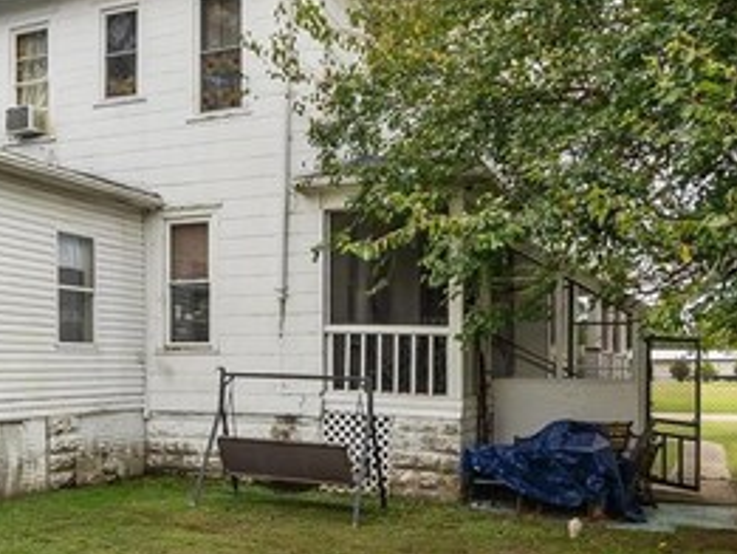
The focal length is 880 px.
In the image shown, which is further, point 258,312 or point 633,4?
point 258,312

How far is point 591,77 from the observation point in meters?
8.61

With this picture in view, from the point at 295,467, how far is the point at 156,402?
345 centimetres

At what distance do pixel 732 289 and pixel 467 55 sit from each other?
350 cm

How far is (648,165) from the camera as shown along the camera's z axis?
8.14 m

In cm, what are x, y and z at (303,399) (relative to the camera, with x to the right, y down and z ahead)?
(-85, 157, 1101)

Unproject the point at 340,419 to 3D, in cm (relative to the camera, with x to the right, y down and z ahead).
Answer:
(-38, 178, 1080)

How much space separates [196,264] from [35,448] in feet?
11.0

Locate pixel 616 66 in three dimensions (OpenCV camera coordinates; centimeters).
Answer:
(199, -170, 775)

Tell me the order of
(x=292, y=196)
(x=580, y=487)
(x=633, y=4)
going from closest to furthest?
(x=633, y=4), (x=580, y=487), (x=292, y=196)

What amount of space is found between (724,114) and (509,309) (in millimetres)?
4012

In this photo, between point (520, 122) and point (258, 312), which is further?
point (258, 312)

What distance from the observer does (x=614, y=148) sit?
8.11 meters

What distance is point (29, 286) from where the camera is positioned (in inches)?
399

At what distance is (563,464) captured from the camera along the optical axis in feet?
31.3

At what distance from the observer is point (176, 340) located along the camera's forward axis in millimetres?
11954

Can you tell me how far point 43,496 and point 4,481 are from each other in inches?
19.7

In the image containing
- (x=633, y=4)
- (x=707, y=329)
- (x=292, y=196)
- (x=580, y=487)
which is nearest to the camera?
(x=707, y=329)

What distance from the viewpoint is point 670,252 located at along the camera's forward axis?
23.3ft

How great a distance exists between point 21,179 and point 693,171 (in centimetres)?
710

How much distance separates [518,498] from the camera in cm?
983

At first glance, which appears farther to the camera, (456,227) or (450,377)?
(450,377)

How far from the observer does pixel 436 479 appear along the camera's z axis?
10.4 meters
